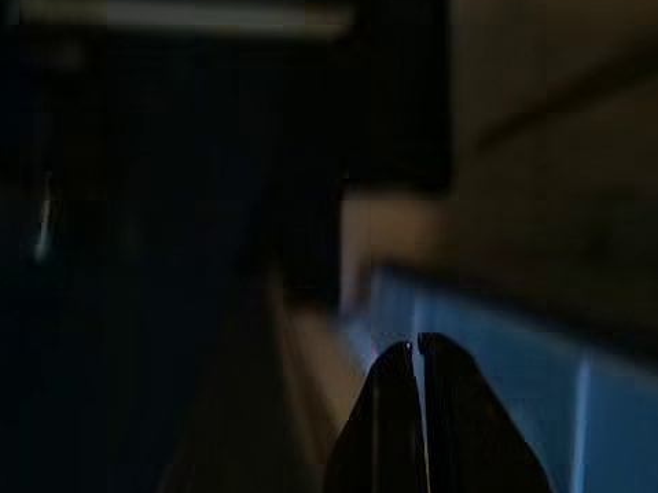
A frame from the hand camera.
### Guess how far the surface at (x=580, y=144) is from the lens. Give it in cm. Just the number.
87.8

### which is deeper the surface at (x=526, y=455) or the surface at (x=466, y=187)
surface at (x=466, y=187)

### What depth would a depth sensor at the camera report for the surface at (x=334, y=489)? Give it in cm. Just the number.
7.3

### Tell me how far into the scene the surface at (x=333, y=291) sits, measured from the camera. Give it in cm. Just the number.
83.4

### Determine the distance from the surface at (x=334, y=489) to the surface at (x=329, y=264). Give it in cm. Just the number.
76.1

